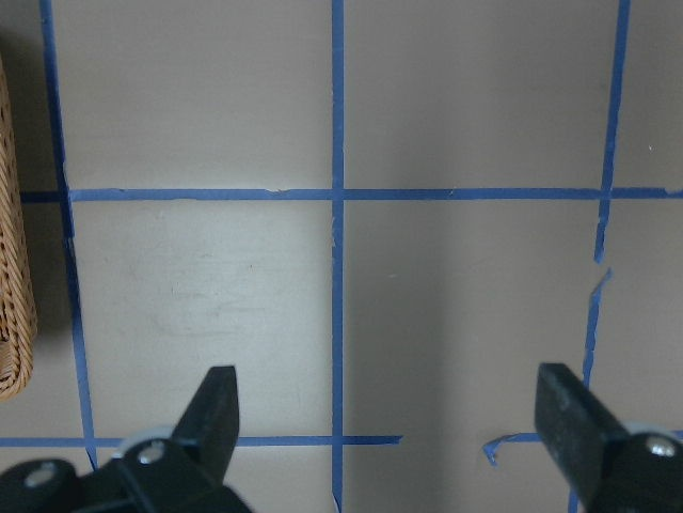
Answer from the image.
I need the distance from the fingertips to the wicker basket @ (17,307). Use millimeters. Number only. 353
